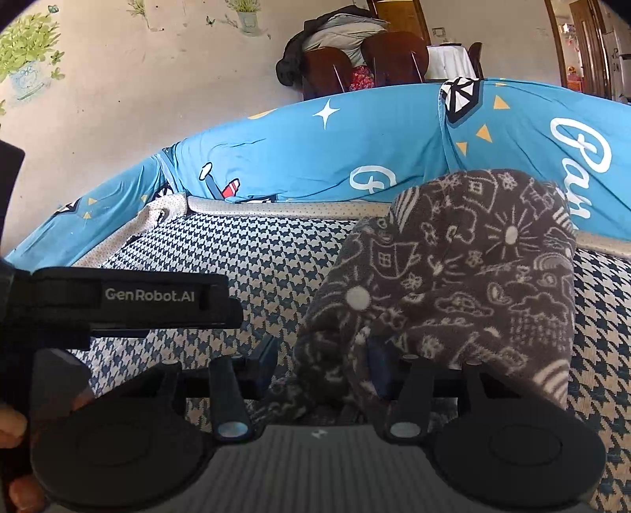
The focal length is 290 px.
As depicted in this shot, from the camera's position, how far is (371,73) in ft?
4.478

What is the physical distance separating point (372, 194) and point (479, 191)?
213mm

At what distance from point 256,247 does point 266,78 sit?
1.504 metres

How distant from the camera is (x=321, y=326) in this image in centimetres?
18.0

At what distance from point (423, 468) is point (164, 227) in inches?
27.80

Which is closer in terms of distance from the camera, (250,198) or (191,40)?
(250,198)

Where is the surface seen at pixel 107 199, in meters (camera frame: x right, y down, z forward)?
(-0.516, -0.183, 0.570)

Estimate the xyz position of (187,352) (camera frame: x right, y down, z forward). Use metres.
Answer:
(-0.139, 0.083, 0.285)

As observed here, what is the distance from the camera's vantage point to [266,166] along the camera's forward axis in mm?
515

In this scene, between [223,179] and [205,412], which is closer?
[205,412]

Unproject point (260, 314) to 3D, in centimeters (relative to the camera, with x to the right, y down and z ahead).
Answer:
(-6.0, 4.3, 30.2)

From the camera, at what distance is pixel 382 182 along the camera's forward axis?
0.391 meters

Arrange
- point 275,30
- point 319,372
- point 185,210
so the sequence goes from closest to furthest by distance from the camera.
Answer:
point 319,372 → point 185,210 → point 275,30

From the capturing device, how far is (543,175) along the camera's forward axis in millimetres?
254

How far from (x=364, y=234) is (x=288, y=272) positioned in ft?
0.446

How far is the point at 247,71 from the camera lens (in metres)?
1.311

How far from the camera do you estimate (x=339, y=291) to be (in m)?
0.197

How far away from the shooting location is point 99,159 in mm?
854

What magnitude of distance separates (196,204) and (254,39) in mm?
1358

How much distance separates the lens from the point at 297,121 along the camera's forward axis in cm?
44.4

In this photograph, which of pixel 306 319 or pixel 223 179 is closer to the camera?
pixel 306 319

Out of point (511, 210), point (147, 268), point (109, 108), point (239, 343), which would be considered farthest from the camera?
point (109, 108)

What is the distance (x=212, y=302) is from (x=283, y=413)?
0.105 meters
